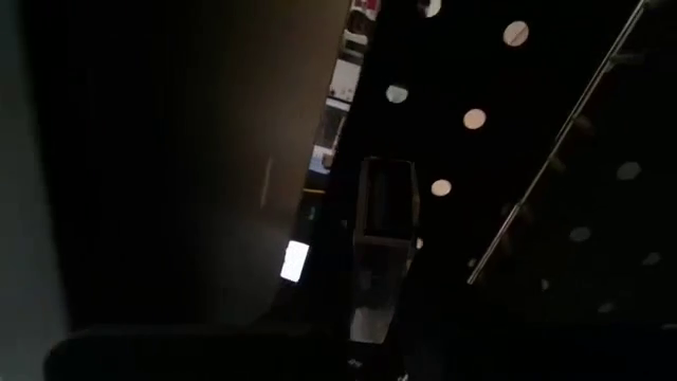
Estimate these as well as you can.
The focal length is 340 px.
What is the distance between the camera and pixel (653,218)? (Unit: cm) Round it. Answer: I'd estimate 14 cm.
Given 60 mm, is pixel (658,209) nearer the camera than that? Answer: no
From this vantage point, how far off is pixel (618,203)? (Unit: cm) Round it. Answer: Maybe 13 cm.
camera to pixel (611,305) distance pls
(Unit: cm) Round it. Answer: I'd estimate 16 cm.
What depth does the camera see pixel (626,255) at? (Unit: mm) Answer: It's about 144 mm away.
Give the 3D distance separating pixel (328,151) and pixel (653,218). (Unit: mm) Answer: approx 134 mm
